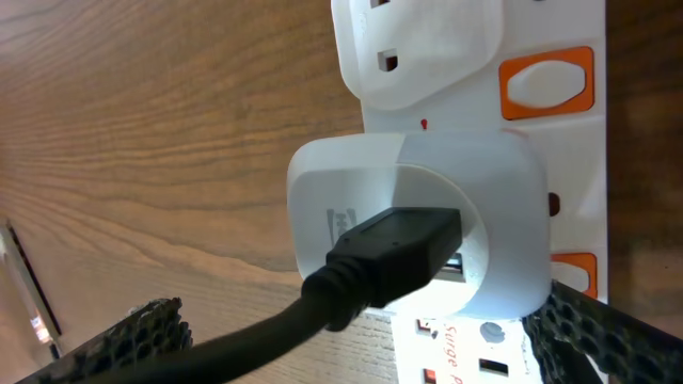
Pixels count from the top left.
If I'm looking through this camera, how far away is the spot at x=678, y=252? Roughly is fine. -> 99 millimeters.
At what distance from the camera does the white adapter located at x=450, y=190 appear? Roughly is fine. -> 69 millimeters.
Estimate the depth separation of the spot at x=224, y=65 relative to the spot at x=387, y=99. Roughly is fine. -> 73 millimeters.
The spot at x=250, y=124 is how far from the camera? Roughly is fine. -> 176 millimeters.
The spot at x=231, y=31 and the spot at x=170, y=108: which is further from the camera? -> The spot at x=170, y=108.
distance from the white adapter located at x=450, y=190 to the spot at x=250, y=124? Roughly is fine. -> 131 millimeters.
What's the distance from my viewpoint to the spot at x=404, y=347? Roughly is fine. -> 126 millimeters.
